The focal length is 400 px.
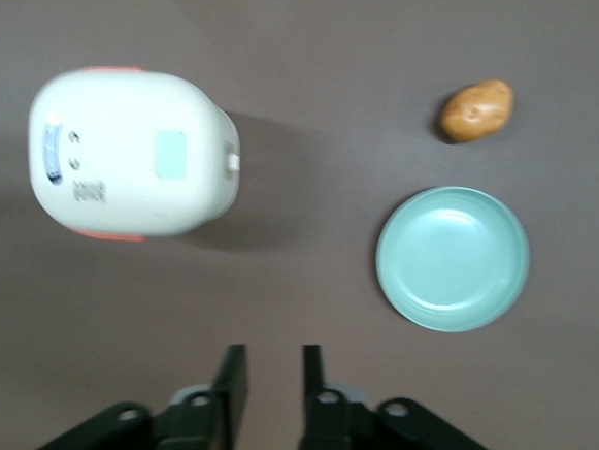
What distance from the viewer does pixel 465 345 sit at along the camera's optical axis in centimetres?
56.6

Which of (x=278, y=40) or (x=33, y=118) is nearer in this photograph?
(x=33, y=118)

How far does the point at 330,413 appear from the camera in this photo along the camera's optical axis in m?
0.101

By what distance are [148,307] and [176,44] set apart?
37.4 centimetres

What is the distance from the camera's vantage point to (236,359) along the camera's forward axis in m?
0.148

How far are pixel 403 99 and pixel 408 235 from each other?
18.6 cm

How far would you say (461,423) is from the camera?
577mm

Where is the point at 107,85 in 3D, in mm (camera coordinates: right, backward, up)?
(-183, -376, 133)

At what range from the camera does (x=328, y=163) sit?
551 mm

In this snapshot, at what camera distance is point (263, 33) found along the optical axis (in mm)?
537

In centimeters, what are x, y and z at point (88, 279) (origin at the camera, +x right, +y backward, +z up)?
(-30.9, -58.2, -7.9)

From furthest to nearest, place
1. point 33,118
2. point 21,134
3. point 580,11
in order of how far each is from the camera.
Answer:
point 21,134 → point 580,11 → point 33,118

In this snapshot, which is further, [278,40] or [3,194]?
[3,194]

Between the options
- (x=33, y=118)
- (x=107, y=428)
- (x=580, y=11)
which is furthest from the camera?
(x=580, y=11)

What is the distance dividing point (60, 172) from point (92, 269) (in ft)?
0.791

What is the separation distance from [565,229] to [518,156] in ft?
0.402

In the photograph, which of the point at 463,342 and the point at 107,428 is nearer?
the point at 107,428

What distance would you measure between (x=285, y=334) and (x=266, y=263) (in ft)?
0.352

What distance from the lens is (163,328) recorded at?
58.4cm

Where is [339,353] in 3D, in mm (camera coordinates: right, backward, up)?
(58, -575, -185)

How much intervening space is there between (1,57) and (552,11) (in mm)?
761

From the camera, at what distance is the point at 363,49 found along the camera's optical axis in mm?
533

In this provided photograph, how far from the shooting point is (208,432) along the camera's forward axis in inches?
3.74
